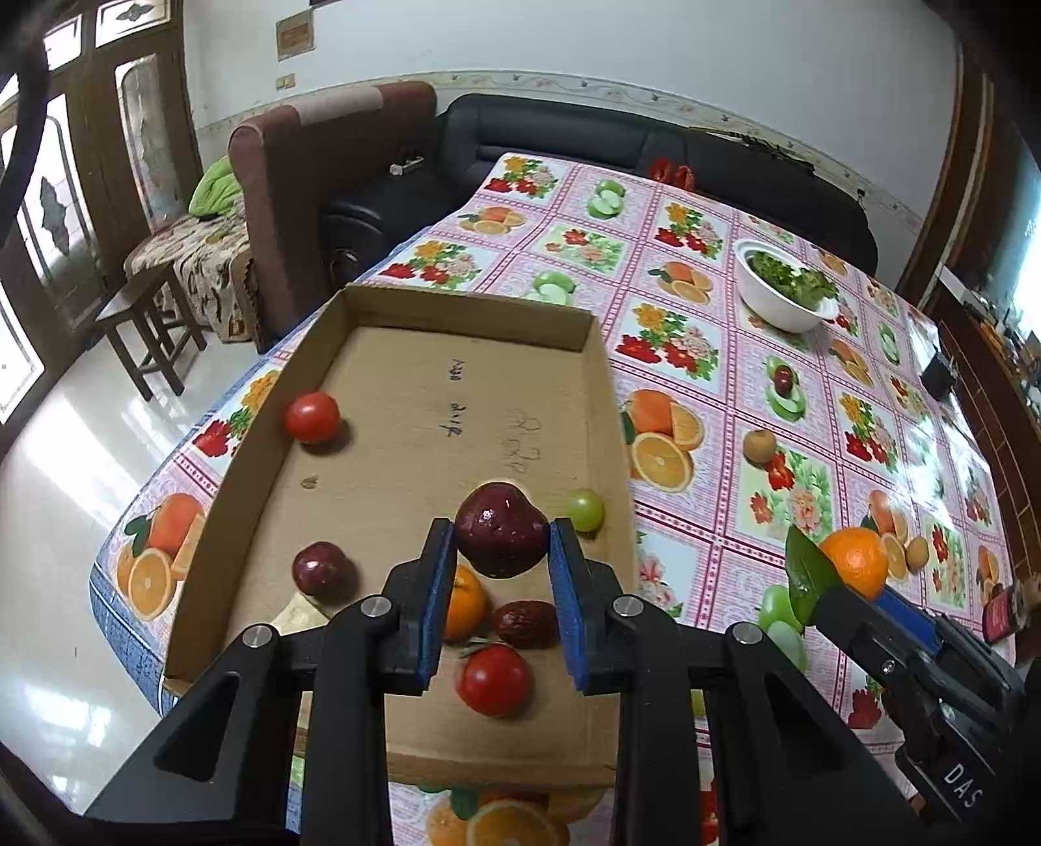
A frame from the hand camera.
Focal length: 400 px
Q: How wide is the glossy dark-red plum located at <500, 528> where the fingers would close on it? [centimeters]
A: Approximately 2.9 centimeters.
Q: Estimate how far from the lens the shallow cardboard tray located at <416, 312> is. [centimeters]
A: The shallow cardboard tray located at <416, 312> sits about 30.8 centimeters away.
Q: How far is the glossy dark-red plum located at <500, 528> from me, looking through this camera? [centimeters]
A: Somewhere near 11.1 centimeters.
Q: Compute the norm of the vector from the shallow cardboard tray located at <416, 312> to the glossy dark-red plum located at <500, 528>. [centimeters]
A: Close to 24.0 centimeters.
